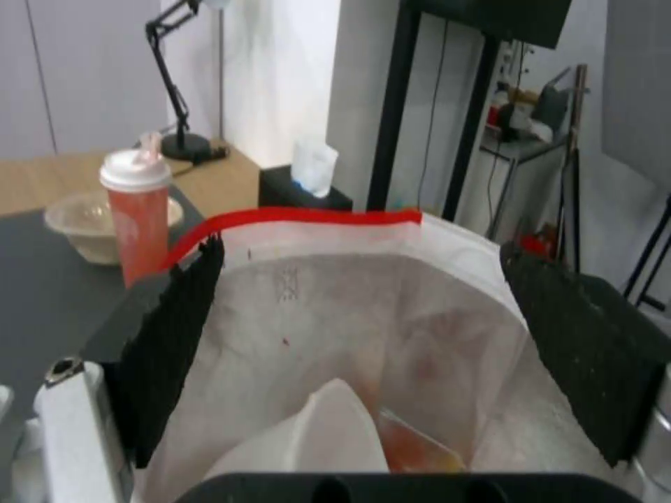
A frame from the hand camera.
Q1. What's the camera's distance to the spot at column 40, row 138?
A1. ~1173 millimetres.

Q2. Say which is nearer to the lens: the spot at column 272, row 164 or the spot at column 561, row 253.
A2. The spot at column 272, row 164.

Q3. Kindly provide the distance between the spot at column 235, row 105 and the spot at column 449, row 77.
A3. ~723 millimetres.

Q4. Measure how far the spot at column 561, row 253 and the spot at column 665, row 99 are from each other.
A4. ~1221 millimetres.

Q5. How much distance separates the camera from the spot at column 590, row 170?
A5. ~2288 millimetres.

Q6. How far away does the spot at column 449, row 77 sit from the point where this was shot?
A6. ~1138 millimetres.

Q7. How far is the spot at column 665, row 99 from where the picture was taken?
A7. ~1165 millimetres.

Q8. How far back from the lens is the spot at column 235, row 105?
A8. ~1134 millimetres.

